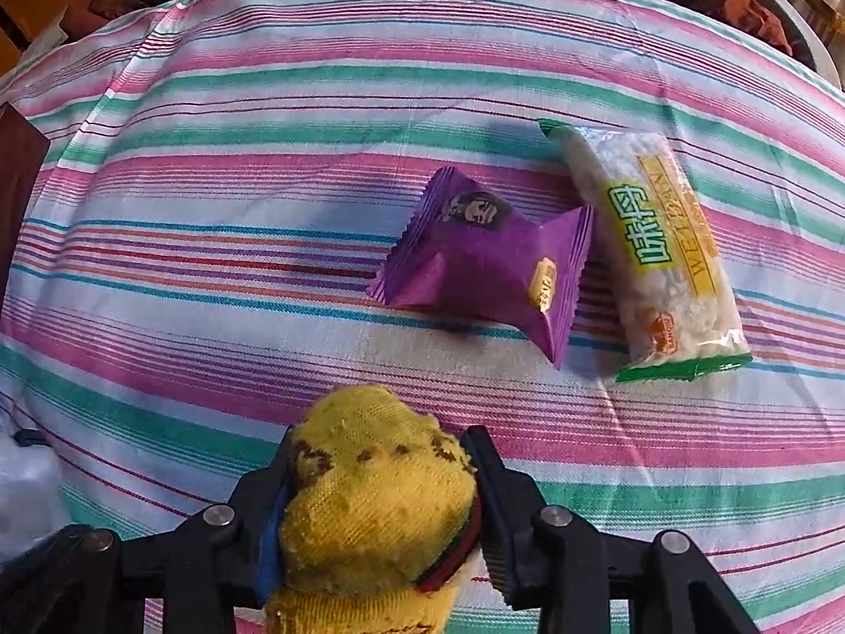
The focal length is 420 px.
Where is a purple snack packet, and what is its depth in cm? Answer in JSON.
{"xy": [483, 266], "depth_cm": 10.9}
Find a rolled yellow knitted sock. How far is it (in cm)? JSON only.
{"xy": [375, 523], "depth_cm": 7.6}
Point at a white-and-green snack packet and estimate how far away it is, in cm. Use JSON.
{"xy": [660, 252], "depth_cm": 11.4}
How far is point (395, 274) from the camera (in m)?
0.121
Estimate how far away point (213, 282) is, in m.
0.150
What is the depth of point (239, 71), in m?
0.193
